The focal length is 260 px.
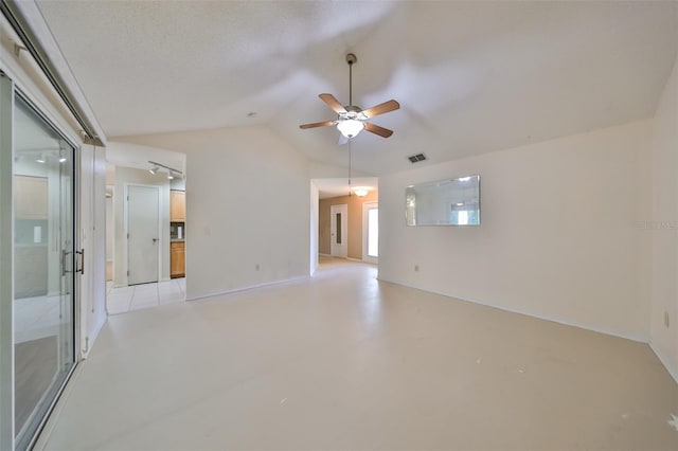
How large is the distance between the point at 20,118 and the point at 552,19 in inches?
146

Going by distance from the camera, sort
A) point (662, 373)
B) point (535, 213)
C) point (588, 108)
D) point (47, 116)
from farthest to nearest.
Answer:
point (535, 213), point (588, 108), point (662, 373), point (47, 116)

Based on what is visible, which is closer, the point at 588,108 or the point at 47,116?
the point at 47,116

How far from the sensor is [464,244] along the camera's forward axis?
423cm

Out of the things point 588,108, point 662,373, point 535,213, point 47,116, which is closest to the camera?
point 47,116

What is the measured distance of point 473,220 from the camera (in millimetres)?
4098

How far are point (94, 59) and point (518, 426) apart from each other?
3.72 meters

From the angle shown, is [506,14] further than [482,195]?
No

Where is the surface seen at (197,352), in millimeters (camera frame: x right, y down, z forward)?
(-1363, 1220, 2500)

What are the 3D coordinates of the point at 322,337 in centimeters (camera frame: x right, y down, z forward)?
(-18, 122, 283)

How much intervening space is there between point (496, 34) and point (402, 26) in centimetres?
81

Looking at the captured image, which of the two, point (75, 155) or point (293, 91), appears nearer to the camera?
point (75, 155)

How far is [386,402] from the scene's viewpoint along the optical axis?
178cm

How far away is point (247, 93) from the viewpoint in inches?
127

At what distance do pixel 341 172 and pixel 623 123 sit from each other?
431 centimetres

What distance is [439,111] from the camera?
334cm

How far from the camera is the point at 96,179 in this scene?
2.88 m

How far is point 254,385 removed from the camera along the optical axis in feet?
6.47

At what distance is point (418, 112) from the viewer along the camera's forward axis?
136 inches

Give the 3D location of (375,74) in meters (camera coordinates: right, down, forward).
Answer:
(0.43, -1.76, 3.02)

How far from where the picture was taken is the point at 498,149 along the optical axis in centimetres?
376

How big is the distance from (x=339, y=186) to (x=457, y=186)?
3.38 m

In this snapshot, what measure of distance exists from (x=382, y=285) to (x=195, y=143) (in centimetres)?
427
